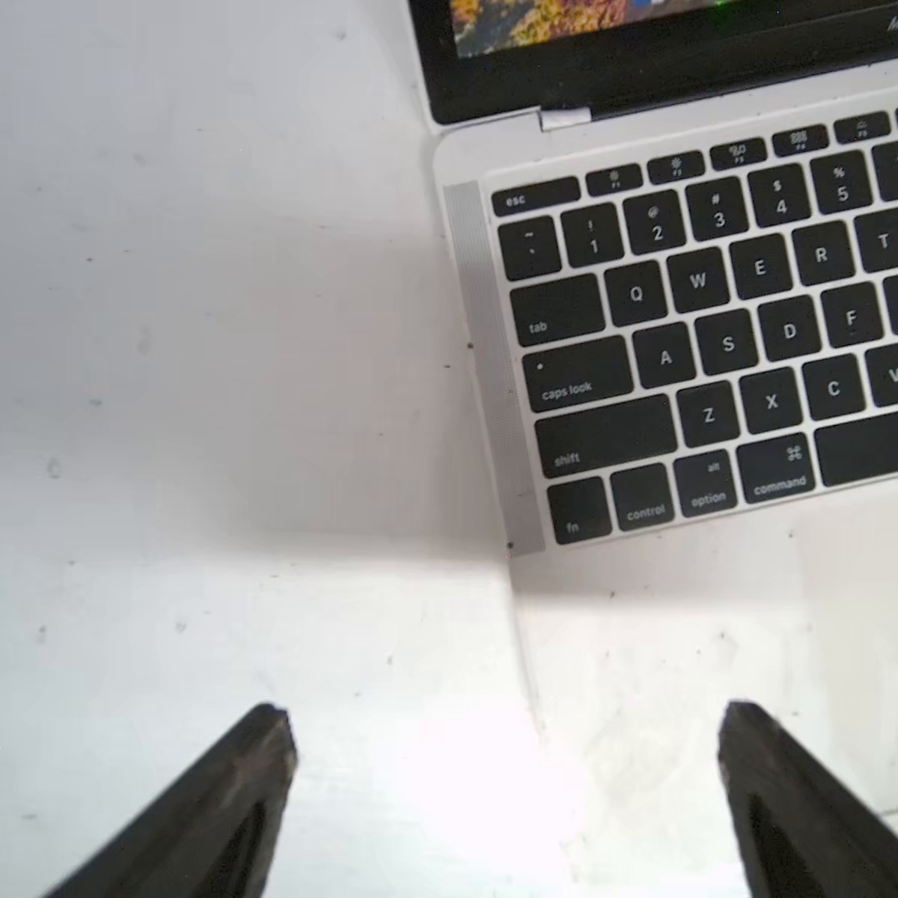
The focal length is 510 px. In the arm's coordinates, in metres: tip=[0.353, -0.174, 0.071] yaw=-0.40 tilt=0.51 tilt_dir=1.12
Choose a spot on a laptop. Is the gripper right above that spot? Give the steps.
Laptop: at (842, 245)
Spot straight below the gripper: (503, 624)
Gap right in the image ≈ 0.103 m
Gap up in the image ≈ 0.106 m
Image right, in the arm's axes = (cos(yaw), sin(yaw)) = (cos(-0.40), sin(-0.40)) = (0.921, -0.389)
Image up, in the arm's axes = (-sin(yaw), cos(yaw)) = (0.389, 0.921)
Move = gap right × image right + gap up × image up = 0.103 × (0.921, -0.389) + 0.106 × (0.389, 0.921) = (0.136, 0.058) m
Goal = tip + move = (0.353, -0.174) + (0.136, 0.058) = (0.489, -0.116) m
Distance to move = √(0.136² + 0.058²) = 0.148 m
Lined up (within 0.02 m)? 0.148 ≥ 0.02, so no
